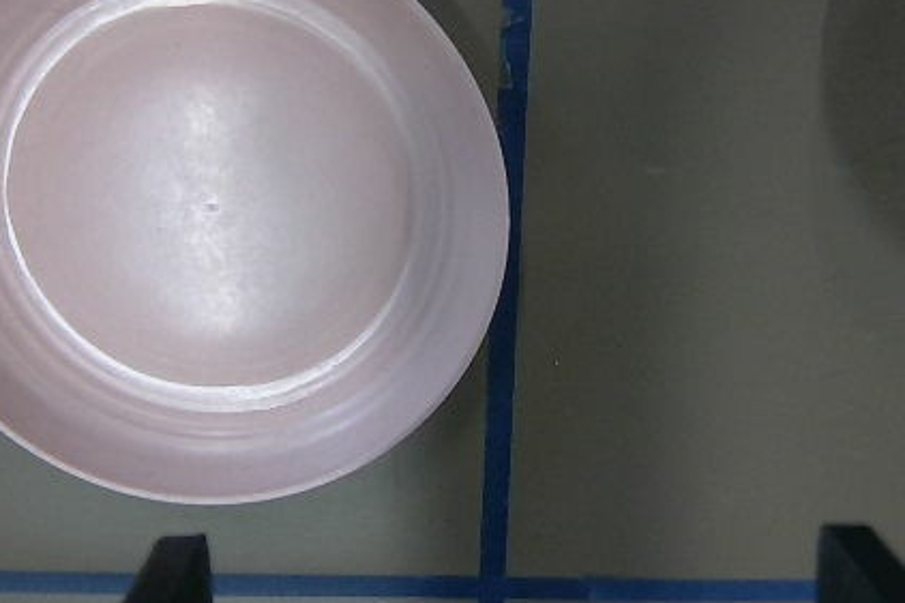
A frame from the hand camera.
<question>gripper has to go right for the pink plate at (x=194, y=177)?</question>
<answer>No</answer>
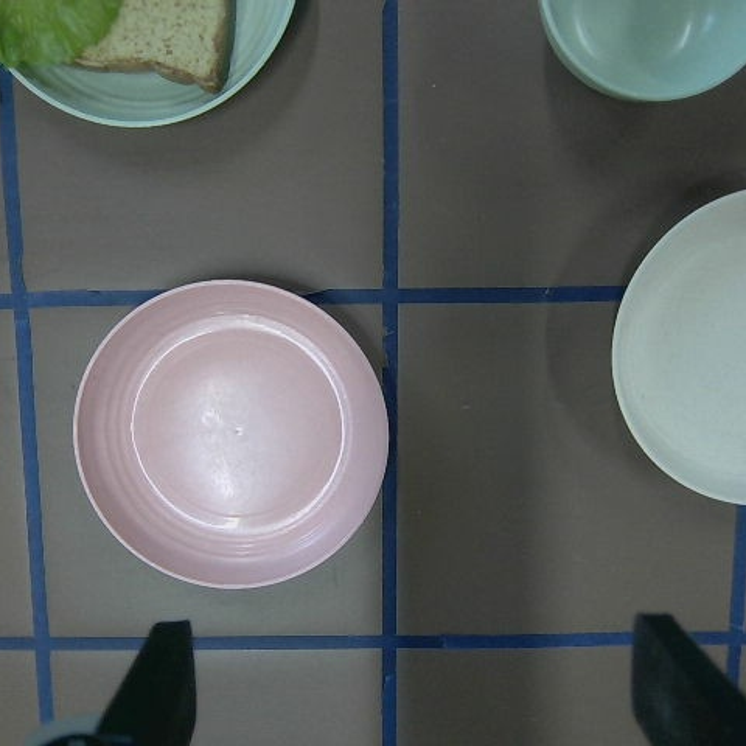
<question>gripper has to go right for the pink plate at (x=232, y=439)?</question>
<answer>No</answer>
